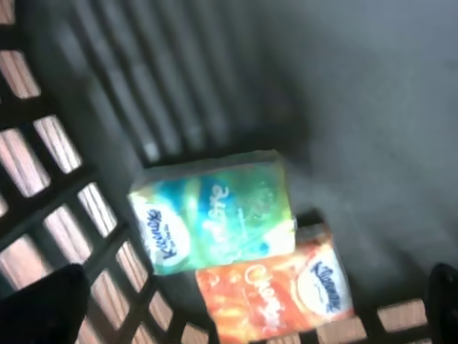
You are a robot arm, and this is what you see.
**Question:** Work out how far left or right the teal tissue pack seen at column 212, row 222 is from the claw. Use centimetres.
**Answer:** 1.3 centimeters to the left

**Question:** I'm aiming for the orange tissue pack seen at column 273, row 291: left or right from here?
A) left
B) right
**Answer:** B) right

**Question:** how far do I still have to push forward to be even with the orange tissue pack seen at column 273, row 291
A) 2.1 centimeters
B) 4.3 centimeters
**Answer:** B) 4.3 centimeters

**Question:** From the camera, how far is the teal tissue pack seen at column 212, row 222?
A) 6.6 centimeters
B) 31.6 centimeters
C) 14.4 centimeters
**Answer:** C) 14.4 centimeters

